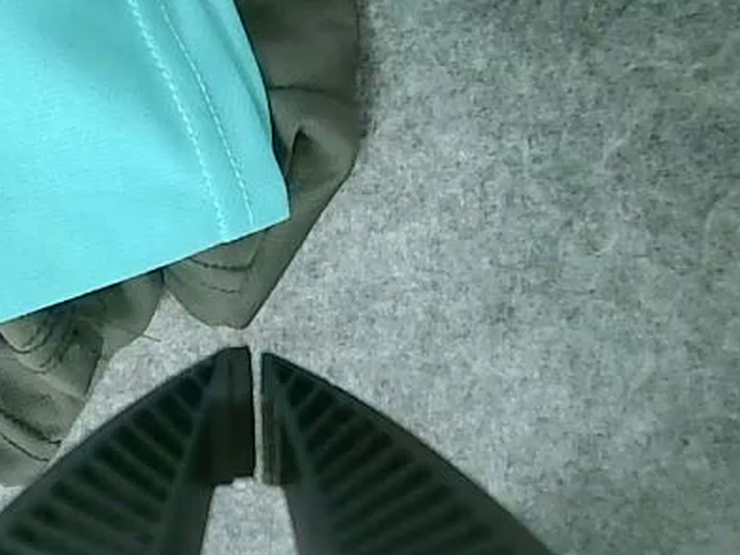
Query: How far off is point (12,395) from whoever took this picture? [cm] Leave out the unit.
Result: 23.2
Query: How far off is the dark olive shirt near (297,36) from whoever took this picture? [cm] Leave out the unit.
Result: 20.1
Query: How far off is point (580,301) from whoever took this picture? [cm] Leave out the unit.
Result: 24.2
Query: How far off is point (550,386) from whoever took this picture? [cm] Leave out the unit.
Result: 24.8
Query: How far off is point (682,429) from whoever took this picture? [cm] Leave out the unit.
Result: 25.4
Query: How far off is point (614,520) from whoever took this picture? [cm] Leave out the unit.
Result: 26.1
